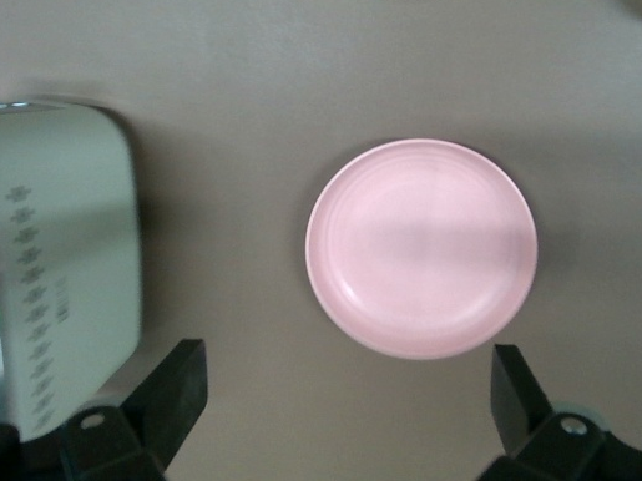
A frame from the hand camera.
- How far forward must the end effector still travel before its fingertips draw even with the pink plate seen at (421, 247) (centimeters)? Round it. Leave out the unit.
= 27
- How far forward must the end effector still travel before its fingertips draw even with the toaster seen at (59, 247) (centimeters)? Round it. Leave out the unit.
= 16
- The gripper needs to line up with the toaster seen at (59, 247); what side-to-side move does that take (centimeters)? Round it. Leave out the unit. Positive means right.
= -21
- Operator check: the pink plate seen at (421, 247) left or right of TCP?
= right
